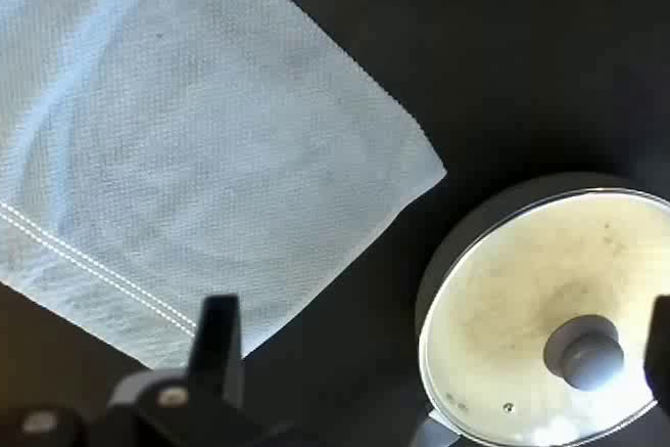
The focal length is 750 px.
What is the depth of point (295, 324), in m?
0.711
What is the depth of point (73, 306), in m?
0.667
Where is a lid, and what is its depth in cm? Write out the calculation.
Location: (540, 310)
Edge pixels: (483, 442), (644, 194)
Size in pixels = sqrt((644 - 483)**2 + (442 - 194)**2) = 296 px
Real size ~ 27.6 cm
Depth = focal length * real size / size in pixels = 750 * 27.6 / 296 = 69.9 cm
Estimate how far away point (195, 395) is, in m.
0.116
